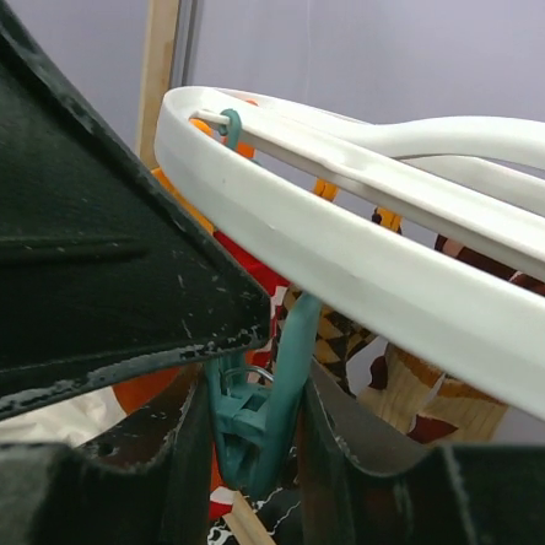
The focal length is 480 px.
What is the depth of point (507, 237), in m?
0.116
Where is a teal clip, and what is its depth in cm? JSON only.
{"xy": [248, 430], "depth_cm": 11.9}
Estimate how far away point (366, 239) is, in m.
0.091
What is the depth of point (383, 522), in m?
0.051
